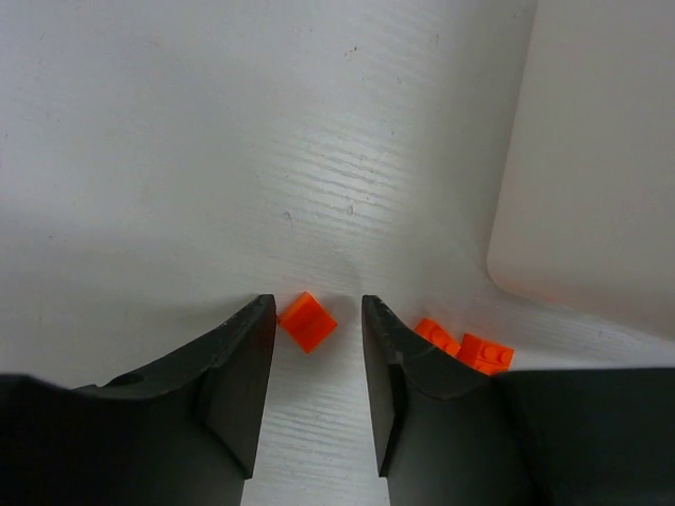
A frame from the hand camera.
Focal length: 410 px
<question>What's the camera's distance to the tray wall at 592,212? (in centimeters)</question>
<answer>About 11 centimeters.</answer>
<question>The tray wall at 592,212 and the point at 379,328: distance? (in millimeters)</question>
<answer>About 67 millimeters.</answer>
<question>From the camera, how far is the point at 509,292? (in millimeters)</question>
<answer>About 175 millimeters.</answer>
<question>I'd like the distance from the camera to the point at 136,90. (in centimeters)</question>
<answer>About 14 centimeters.</answer>
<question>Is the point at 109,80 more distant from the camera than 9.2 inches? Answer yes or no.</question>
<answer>No.</answer>
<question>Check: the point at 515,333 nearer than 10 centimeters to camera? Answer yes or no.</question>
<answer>No.</answer>
